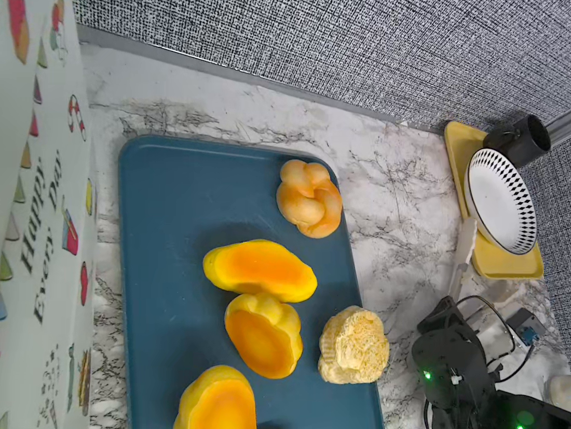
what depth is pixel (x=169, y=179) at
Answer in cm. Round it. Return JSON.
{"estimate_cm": 40}
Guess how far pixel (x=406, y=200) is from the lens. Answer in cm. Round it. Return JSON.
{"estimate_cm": 57}
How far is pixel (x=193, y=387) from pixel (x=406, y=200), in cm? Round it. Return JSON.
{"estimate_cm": 42}
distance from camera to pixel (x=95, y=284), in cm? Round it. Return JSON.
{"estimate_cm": 34}
